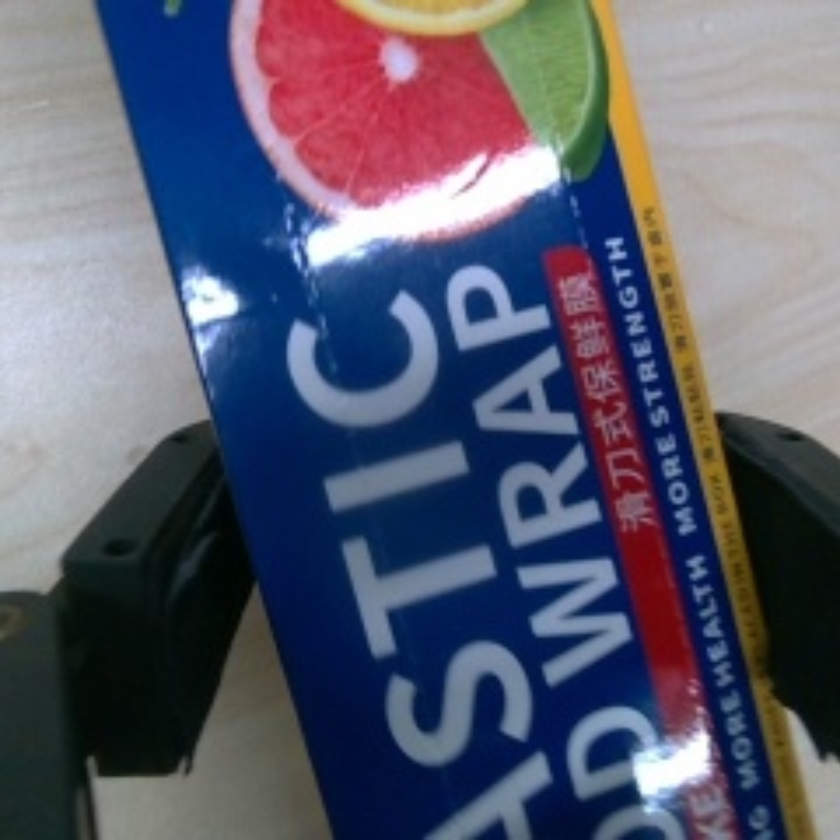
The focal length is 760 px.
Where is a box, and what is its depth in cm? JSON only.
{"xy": [397, 169], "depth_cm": 6.1}
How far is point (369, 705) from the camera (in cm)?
6.0
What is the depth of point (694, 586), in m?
0.064
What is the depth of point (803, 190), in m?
0.144
